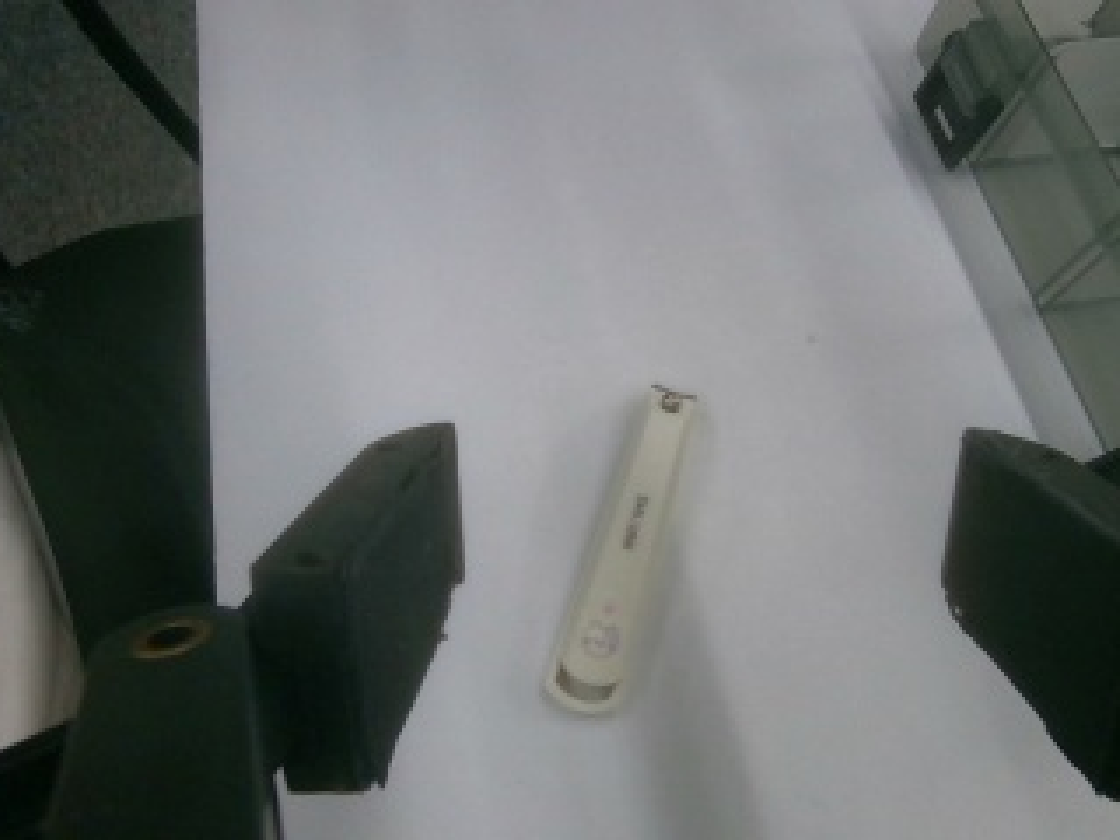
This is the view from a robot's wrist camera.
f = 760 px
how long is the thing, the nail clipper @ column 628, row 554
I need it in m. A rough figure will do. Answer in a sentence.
I'd say 0.07 m.
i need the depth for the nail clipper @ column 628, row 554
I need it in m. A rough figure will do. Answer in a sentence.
I'd estimate 0.16 m.
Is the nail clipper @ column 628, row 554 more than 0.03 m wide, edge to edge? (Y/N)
N
